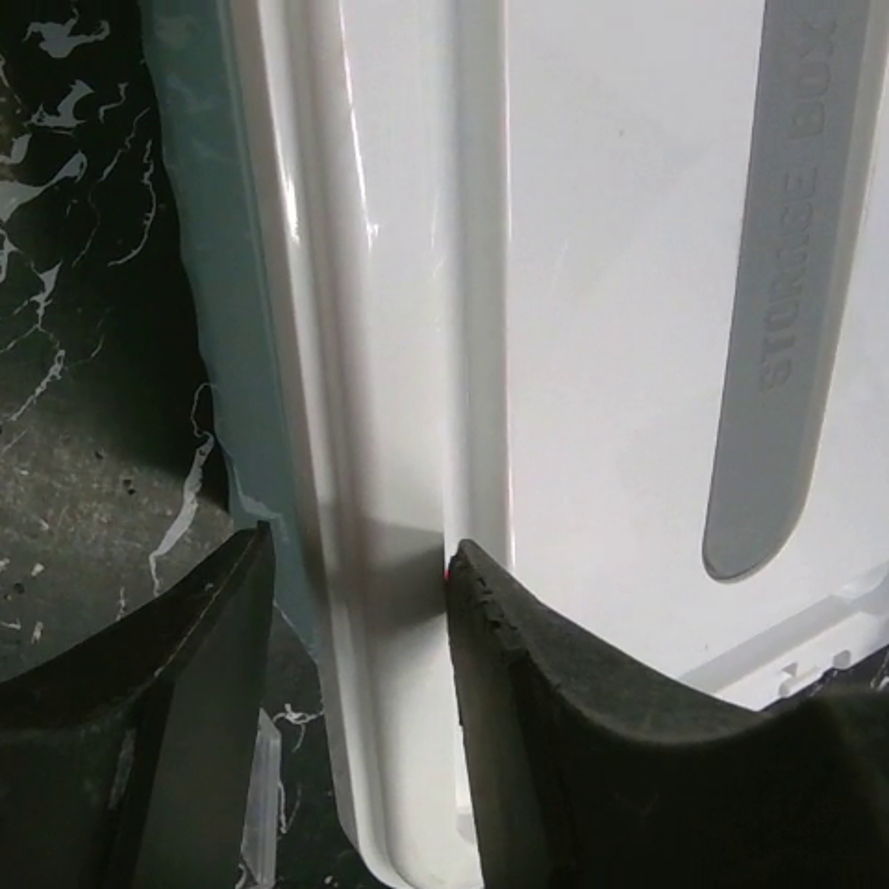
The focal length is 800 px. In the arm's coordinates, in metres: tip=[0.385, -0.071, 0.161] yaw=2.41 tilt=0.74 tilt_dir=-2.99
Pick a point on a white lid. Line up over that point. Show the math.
White lid: pixel (602, 323)
Where the gripper would land: (354, 547)
Offset right in the picture ≈ 0.045 m
Offset up in the picture ≈ 0.040 m
Picture right, in the arm's axes = (cos(yaw), sin(yaw)) = (cos(2.41), sin(2.41)) = (-0.744, 0.668)
Picture up, in the arm's axes = (-sin(yaw), cos(yaw)) = (-0.668, -0.744)
Move = offset right · picture right + offset up · picture up = 0.045 · (-0.744, 0.668) + 0.040 · (-0.668, -0.744) = (-0.060, 0.000) m
Goal = tip + move = (0.385, -0.071) + (-0.060, 0.000) = (0.325, -0.071) m
Distance to move = √((-0.060)² + 0.000²) = 0.060 m
Lined up to begin with (within 0.02 m)? 0.060 ≥ 0.02, so no
